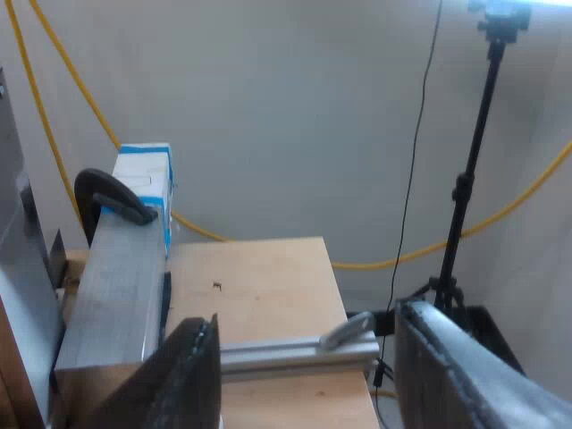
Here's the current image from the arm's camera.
How much distance separates the camera from the black clamp at (106, 201)? Give it in centimeters. Roughly is fine.
The camera is 71 cm from the black clamp at (106, 201).

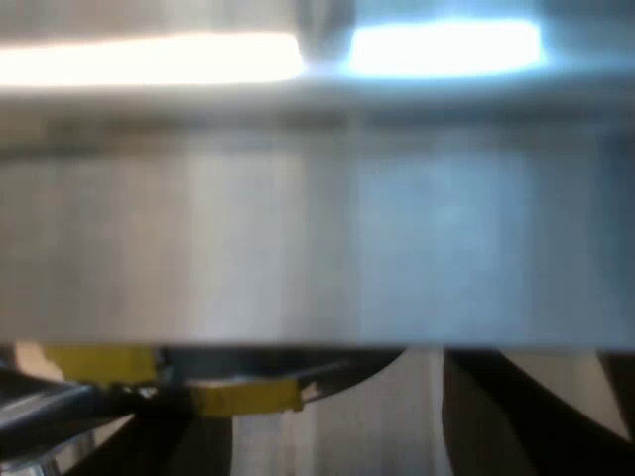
How much distance separates the camera from the spot at pixel (511, 384)? Give it in centimeters. Roughly is fine.
The camera is 8 cm from the spot at pixel (511, 384).

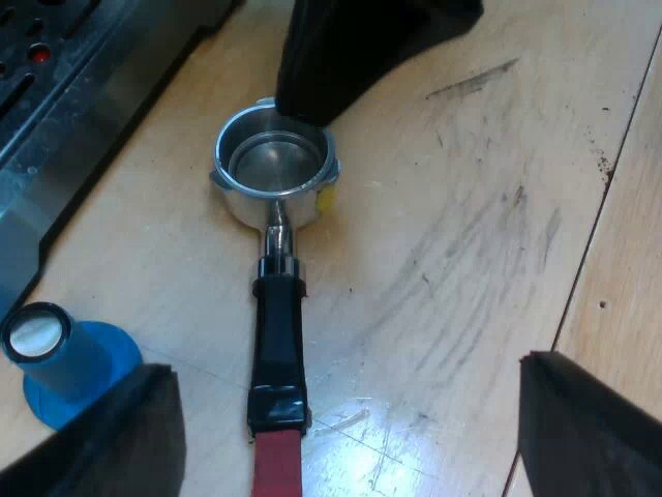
How much distance separates the camera from the wooden table at (465, 207)? Give it in centimeters. Roughly is fine.
The camera is 34 cm from the wooden table at (465, 207).

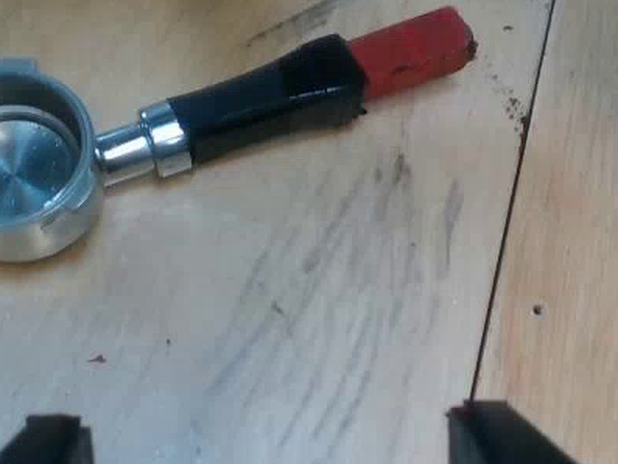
How much distance separates the camera from the bare plywood tabletop at (333, 340)? Give it in centimeters. Roughly is fine.
The camera is 32 cm from the bare plywood tabletop at (333, 340).

